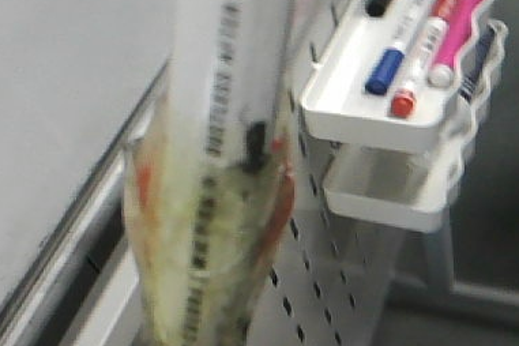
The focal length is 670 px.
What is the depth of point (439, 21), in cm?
44.5
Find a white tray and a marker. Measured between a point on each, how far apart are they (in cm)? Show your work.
White tray: at (343, 112), depth ≈ 41.0 cm
Marker: at (383, 74), depth ≈ 43.3 cm
Difference in the image plane ≈ 4.1 cm
Depth difference = 43.3 - 41.0 = 2.3 cm
Distance = √(difference in the image plane² + depth difference²) = √(4.1² + 2.3²) = 4.7 cm
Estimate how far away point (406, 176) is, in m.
0.484
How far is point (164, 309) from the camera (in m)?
0.099
